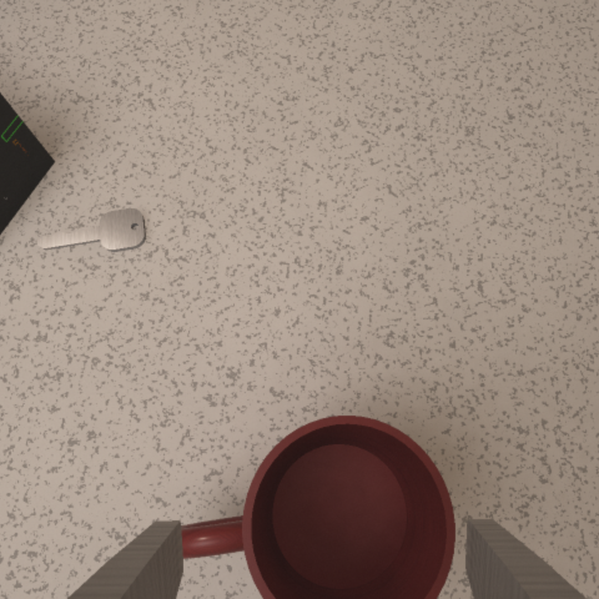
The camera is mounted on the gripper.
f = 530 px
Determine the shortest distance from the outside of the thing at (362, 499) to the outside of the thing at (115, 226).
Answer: Approx. 131 mm
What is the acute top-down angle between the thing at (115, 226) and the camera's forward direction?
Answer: Approx. 83°
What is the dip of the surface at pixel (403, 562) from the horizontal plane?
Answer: Approx. 83°
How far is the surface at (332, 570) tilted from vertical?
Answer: Approx. 90°
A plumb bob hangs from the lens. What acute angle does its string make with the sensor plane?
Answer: Approx. 71°
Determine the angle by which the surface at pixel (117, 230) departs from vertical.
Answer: Approx. 90°
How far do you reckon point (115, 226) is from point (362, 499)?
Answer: Approx. 182 mm
